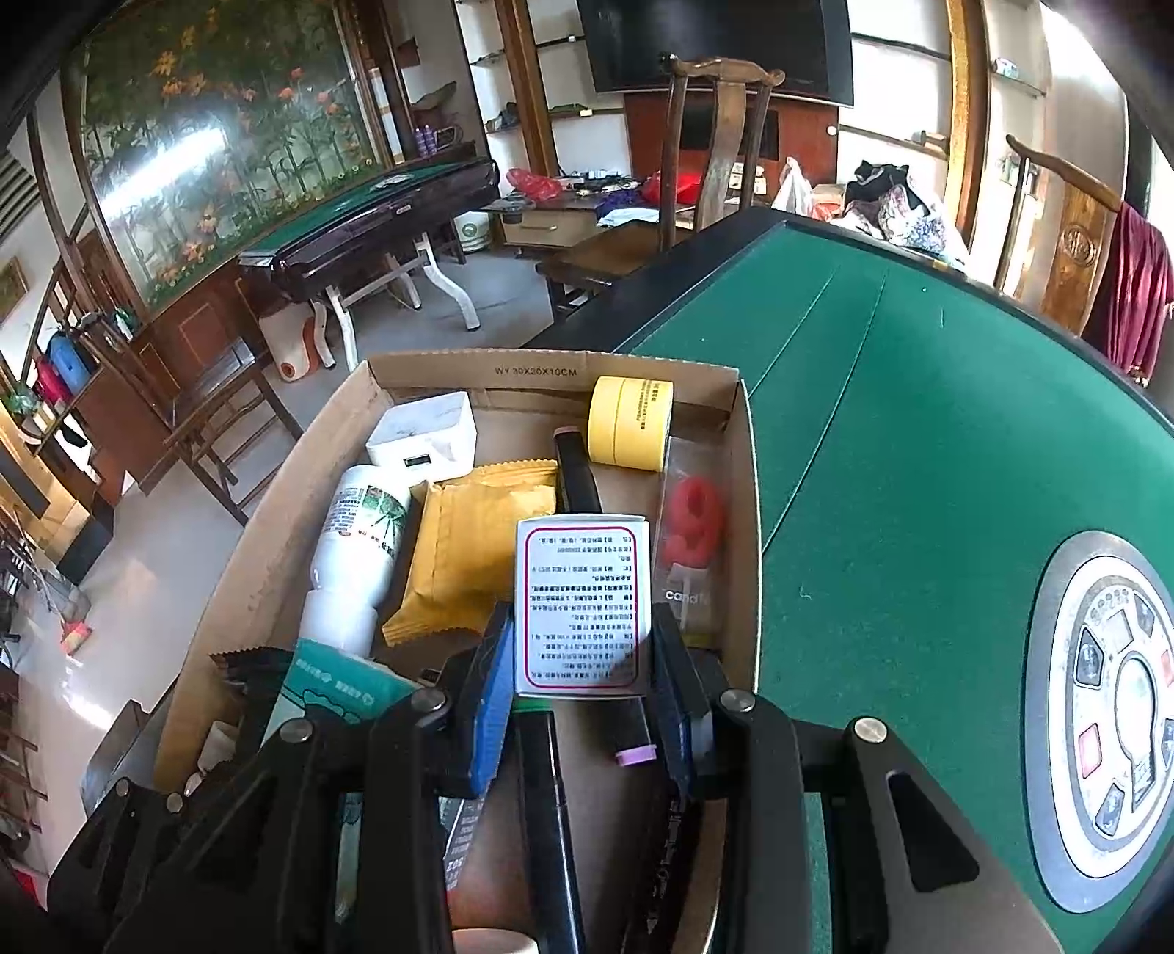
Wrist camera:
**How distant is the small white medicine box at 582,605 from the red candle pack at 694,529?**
roughly 7.9 cm

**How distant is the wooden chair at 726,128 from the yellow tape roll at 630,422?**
roughly 88.0 cm

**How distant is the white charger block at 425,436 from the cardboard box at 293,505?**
roughly 8.0 cm

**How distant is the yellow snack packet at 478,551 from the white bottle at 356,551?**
roughly 4.9 cm

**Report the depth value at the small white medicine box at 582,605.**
roughly 11.0 cm

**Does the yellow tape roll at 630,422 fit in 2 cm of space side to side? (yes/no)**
no

